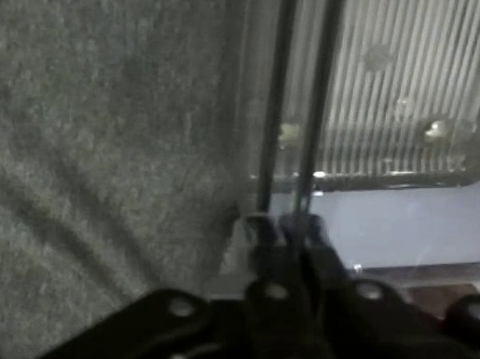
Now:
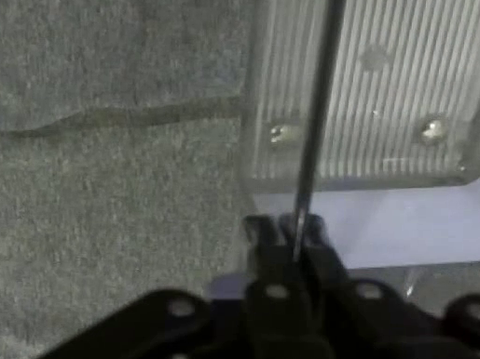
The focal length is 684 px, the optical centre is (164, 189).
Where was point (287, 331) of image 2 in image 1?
on the gripper
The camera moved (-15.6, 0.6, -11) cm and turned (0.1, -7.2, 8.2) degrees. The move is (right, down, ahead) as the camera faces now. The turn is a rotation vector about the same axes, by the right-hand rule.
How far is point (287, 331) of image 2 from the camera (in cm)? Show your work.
Same point in image 1: it moves with the camera, so can't triangulate
Estimated depth: about 10.9 cm
